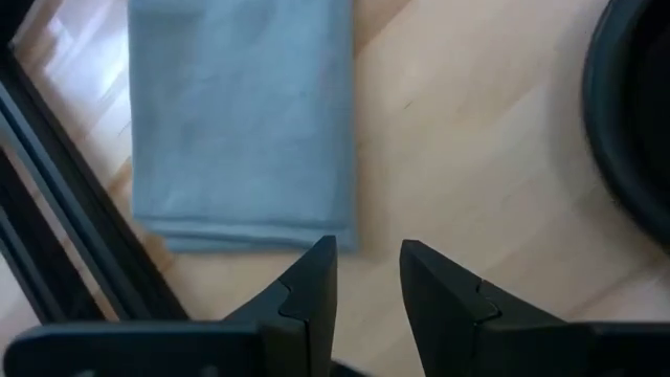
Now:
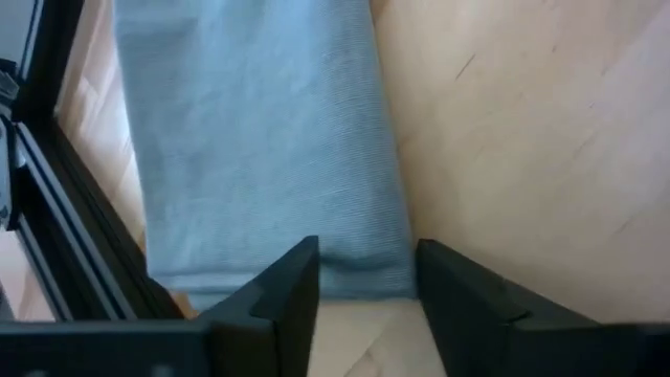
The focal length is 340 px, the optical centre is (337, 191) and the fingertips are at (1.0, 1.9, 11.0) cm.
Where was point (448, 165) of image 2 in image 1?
[386, 166]
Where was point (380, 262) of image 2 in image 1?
[332, 223]
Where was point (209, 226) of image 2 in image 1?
[194, 185]
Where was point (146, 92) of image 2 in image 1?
[150, 62]
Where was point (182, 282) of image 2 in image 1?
[163, 226]
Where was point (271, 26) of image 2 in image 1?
[275, 37]
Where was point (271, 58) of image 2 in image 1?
[270, 62]
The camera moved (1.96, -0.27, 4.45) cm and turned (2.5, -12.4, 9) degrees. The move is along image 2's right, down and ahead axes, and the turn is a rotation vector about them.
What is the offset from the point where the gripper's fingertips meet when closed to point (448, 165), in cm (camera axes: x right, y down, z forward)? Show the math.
Match in image 1: (386, 166)
Lens distortion: small, but the parallax is too slight for a reliable depth
Estimated depth ~ 10.4 cm
Right of the camera = (x - centre x) * depth / focal length = (448 - 337) * 10.4 / 340 = 3.4 cm
Down from the camera = (y - centre y) * depth / focal length = (165 - 191) * 10.4 / 340 = -0.8 cm
Offset = (right, down, depth) - fingertips = (3.4, -0.8, 10.4) - (1.0, 1.9, 11.0) = (2.4, -2.7, -0.6) cm
Would closing now pinch that exact spot? no
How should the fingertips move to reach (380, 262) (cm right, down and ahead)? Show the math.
Match in image 1: (332, 223)
Lens distortion: small
With the camera's turn undone = (332, 223) rotated by (-2.5, 12.4, -9) degrees = (413, 233)
Disparity in x = 413 - 380 = 33 px
Pixels from centre = 413 - 337 = 76 px
Depth = (focal length * move right - pixels from centre * move ahead) / disparity = (340 * 1.96 - 76 * 4.45) / 33 = (666.4 - 338.2) / 33 = 328.2 / 33 = 9.9 cm
Right of the camera = (x - centre x) * depth / focal length = (380 - 337) * 9.9 / 340 = 1.3 cm
Down from the camera = (y - centre y) * depth / focal length = (262 - 191) * 9.9 / 340 = 2.1 cm
Offset = (right, down, depth) - fingertips = (1.3, 2.1, 9.9) - (1.0, 1.9, 11.0) = (0.3, 0.2, -1.1) cm
Would closing now pinch that exact spot? yes
